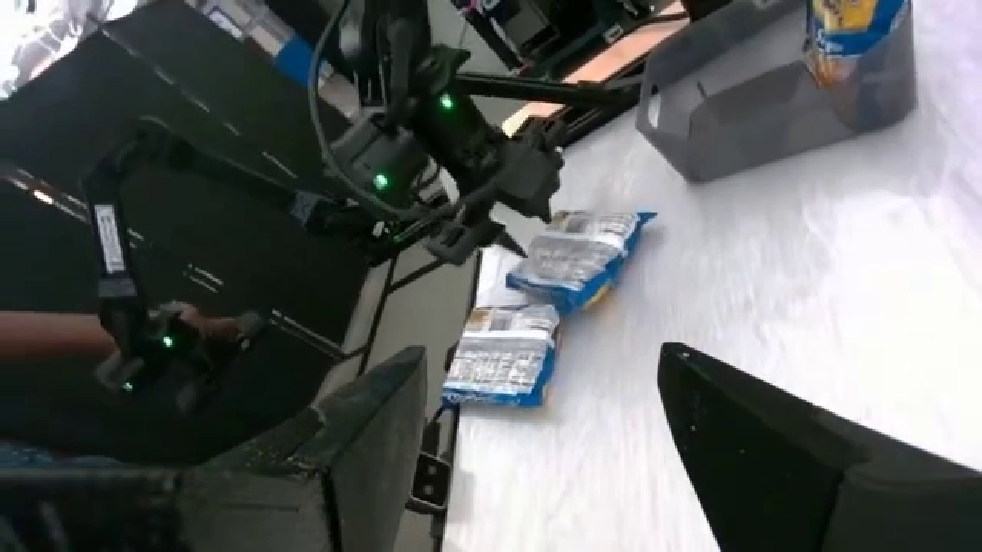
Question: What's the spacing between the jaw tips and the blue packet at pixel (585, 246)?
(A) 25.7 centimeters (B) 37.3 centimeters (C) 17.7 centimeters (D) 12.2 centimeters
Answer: B

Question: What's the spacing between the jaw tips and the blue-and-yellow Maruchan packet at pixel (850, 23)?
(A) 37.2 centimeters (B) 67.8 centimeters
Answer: A

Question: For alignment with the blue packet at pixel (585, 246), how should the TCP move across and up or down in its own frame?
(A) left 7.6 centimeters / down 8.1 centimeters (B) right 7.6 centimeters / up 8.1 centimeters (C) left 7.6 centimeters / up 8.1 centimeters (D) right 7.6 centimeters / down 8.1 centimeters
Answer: D

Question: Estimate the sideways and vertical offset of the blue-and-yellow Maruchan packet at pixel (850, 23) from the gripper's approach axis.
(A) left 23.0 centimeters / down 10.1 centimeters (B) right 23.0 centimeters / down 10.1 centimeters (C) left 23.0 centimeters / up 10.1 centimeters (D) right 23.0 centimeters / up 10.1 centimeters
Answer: D

